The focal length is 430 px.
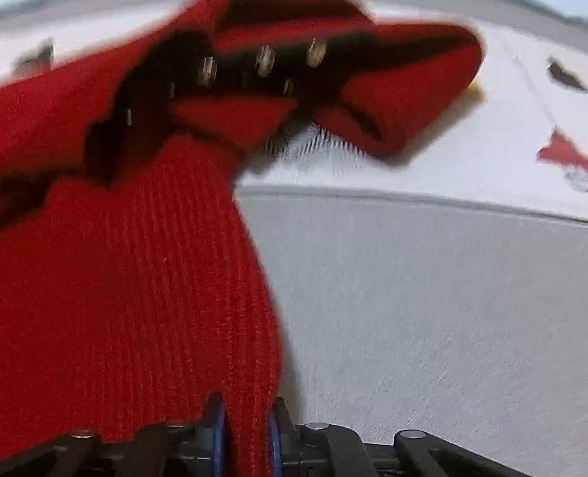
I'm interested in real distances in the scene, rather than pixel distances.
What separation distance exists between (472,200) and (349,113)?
0.100m

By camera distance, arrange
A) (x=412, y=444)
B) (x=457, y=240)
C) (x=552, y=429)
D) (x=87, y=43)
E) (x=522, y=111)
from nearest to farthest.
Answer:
(x=412, y=444), (x=552, y=429), (x=457, y=240), (x=522, y=111), (x=87, y=43)

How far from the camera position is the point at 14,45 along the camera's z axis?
0.427 meters

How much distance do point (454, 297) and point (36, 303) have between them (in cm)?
21.9

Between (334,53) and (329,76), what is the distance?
0.018 meters

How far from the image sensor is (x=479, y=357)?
8.30 inches

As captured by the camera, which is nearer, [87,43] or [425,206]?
[425,206]

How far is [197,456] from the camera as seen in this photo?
84 millimetres

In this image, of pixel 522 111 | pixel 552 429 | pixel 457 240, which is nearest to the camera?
pixel 552 429

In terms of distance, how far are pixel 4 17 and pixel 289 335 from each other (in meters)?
0.647

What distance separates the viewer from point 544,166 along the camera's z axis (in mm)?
303

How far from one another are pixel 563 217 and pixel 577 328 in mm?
90

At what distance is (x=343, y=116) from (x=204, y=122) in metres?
0.093

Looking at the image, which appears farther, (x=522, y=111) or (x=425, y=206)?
(x=522, y=111)

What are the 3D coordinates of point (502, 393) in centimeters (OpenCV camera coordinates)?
(11.2, 7.7, 19.9)

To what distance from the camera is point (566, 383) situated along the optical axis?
0.201 meters

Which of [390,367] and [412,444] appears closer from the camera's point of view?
[412,444]

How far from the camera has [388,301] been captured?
0.230 meters

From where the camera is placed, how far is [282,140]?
0.986 ft

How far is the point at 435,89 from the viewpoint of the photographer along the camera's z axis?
279 mm

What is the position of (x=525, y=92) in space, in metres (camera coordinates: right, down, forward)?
(0.225, -0.148, 0.362)

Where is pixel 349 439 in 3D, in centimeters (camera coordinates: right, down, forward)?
(1.3, 4.4, 8.9)

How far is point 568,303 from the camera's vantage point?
0.761ft
